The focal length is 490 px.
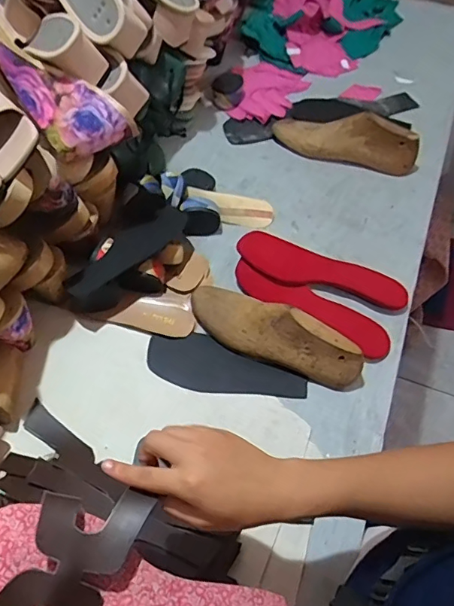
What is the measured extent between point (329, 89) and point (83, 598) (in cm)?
98.4

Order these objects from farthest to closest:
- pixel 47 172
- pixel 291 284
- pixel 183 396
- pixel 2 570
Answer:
pixel 291 284 → pixel 183 396 → pixel 47 172 → pixel 2 570

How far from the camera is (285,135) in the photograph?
881 mm

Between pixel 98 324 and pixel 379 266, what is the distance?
41.2 centimetres

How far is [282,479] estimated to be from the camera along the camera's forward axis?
0.367 metres

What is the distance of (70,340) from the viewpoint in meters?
0.640

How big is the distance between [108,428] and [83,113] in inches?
14.62

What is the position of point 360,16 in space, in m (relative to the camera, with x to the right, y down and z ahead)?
(0.290, -0.620, 1.117)

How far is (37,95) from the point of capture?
0.588 meters

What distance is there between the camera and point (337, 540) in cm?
50.6

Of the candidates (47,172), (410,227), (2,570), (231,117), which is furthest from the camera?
(231,117)

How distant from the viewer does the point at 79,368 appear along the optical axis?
61.9 cm

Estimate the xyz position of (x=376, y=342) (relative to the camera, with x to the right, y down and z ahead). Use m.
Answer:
(0.201, 0.054, 0.652)

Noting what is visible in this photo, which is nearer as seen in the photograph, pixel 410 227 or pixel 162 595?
pixel 162 595

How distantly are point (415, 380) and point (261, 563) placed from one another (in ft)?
3.648

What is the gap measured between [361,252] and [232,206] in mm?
207

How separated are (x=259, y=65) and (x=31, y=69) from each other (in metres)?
0.557

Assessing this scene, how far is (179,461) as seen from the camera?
1.203ft

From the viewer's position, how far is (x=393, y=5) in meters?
1.179

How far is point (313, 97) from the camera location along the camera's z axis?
976 mm

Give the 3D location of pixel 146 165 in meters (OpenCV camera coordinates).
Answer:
(-0.120, -0.201, 0.741)

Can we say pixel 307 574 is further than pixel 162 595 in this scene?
Yes

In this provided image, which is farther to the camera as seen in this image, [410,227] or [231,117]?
[231,117]
